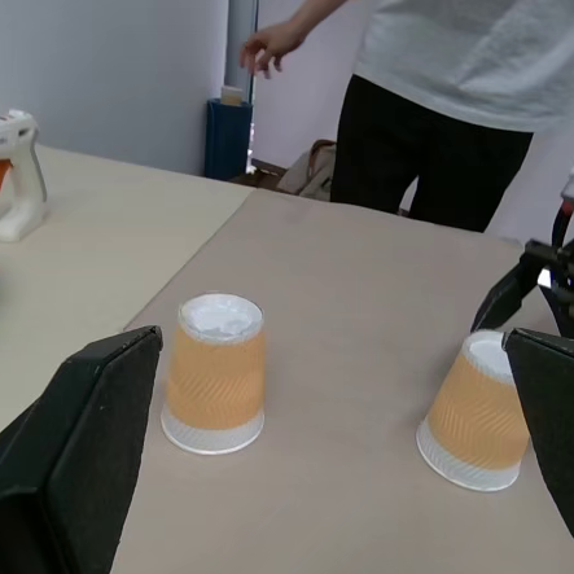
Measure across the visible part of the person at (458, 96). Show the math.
Real span ≈ 33.8 cm
Edge pixels: (353, 72), (557, 119)
Apparent span = sqrt((557 - 353)^2 + (119 - 72)^2) = 209 px
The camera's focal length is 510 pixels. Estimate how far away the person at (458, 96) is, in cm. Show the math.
Depth = focal length * real span / apparent span = 510 * 33.8 / 209 = 82.5 cm
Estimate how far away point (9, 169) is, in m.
0.56
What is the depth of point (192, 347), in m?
0.31
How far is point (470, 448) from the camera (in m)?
0.33
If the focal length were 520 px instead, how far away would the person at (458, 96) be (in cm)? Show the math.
Depth = focal length * real span / apparent span = 520 * 33.8 / 209 = 84.1 cm
